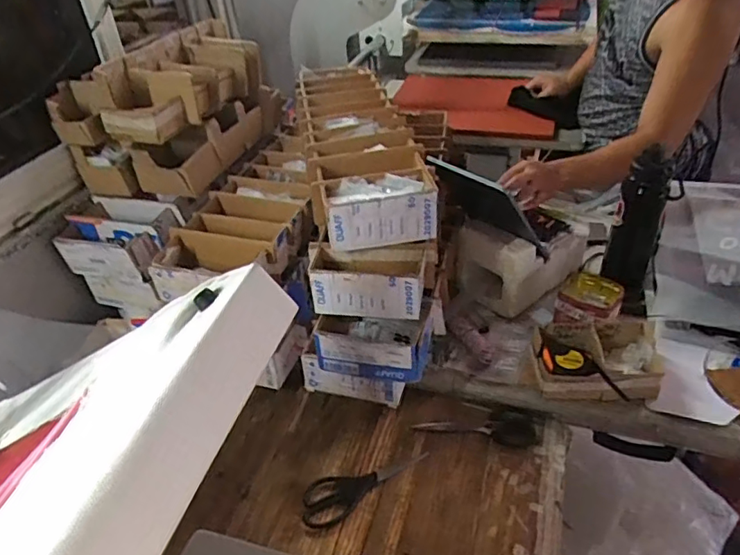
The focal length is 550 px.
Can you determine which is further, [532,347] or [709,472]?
[709,472]

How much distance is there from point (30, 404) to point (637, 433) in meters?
0.79

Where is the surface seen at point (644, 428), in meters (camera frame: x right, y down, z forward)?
(0.408, 0.224, 0.819)

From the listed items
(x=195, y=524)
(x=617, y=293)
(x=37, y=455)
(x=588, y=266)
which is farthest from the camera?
(x=588, y=266)

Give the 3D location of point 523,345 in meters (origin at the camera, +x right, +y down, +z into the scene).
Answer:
(0.263, 0.116, 0.945)

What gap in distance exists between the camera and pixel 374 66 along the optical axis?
216.5 cm

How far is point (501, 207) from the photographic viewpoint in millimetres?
995

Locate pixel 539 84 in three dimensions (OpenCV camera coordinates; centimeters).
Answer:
(44.9, -51.0, 146.0)

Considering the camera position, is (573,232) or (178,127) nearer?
(178,127)

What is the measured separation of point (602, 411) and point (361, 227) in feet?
1.51

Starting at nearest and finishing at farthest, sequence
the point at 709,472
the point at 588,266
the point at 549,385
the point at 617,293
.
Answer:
the point at 549,385 → the point at 617,293 → the point at 588,266 → the point at 709,472

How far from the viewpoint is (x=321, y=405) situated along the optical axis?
874mm

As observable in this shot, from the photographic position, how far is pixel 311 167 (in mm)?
861

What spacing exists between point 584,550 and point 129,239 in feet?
3.20

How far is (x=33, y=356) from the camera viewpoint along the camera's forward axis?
0.88 metres

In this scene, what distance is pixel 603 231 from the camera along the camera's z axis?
1179 mm

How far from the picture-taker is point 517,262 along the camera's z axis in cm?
95.2

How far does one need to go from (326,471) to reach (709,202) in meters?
0.90

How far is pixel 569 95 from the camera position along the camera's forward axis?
4.750 feet

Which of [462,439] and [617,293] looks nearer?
[462,439]

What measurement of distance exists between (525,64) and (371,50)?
606 millimetres

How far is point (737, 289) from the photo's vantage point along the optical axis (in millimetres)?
923

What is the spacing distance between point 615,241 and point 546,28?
3.447 feet
